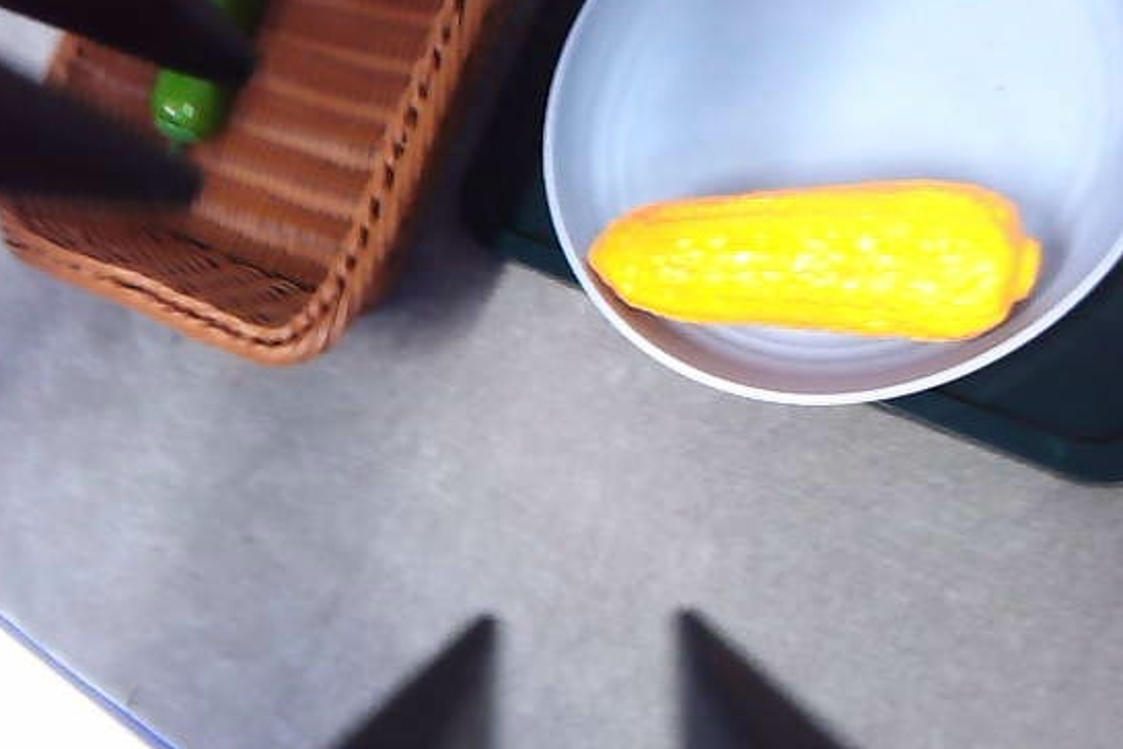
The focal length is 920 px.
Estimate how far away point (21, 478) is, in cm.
44.5
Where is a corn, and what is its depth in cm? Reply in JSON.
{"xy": [815, 258], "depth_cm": 27.9}
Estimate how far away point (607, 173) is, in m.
0.347
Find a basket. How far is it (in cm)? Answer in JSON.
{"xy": [350, 110], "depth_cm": 39.2}
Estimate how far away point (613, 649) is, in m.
0.325
